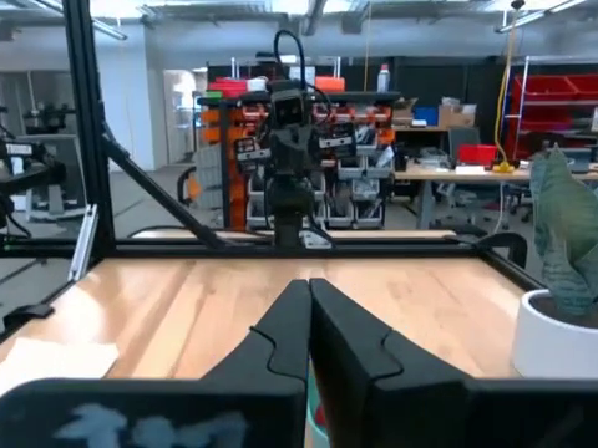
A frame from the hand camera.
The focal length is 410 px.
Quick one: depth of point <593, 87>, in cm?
approx. 345.8 centimetres
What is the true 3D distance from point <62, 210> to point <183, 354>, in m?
approx. 2.883 metres
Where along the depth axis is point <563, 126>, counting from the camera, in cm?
approx. 352.9 centimetres
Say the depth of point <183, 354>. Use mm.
approx. 450 millimetres
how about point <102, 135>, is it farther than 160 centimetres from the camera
nope
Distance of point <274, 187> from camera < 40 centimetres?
nope
